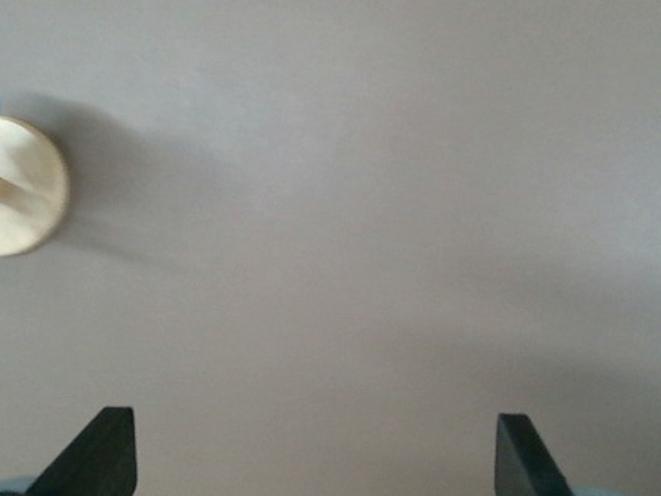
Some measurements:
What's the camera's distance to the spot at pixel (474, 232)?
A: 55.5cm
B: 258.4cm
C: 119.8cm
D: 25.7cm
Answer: A
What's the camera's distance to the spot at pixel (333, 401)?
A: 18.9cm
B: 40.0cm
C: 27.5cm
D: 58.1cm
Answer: D
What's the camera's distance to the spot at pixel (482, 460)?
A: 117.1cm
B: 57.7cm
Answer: B
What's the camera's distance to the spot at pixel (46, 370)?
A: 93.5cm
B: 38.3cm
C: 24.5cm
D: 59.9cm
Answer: D
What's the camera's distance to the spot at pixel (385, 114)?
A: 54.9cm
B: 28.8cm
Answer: A
